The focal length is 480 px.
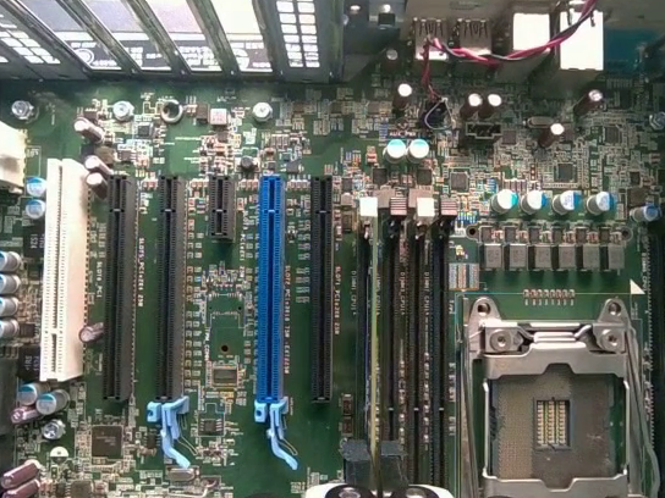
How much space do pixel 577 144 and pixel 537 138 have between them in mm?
18

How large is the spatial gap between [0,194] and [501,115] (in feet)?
0.702

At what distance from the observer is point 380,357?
0.643 ft

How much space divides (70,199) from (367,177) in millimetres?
119

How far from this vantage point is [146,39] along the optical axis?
0.591ft

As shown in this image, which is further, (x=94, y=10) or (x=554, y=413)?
(x=554, y=413)

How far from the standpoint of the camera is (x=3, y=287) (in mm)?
194

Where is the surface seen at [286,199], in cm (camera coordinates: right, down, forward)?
(-1.9, -2.1, 20.4)

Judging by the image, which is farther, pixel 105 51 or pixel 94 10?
pixel 105 51

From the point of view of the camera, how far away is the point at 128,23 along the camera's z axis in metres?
0.171

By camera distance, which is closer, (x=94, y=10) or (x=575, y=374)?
(x=94, y=10)

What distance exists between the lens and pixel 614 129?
0.206 m

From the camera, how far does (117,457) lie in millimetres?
195

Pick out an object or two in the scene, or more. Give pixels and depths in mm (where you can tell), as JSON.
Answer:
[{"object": "blue slot strip", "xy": [271, 294], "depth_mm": 193}, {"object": "ram", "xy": [378, 454]}, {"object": "silver socket", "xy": [553, 418], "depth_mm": 192}]

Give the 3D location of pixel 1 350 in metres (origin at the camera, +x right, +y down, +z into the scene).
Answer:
(-0.135, 0.042, 0.197)

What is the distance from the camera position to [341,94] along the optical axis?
20.9cm

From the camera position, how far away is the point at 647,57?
0.675 ft

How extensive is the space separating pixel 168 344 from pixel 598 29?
20.6 centimetres
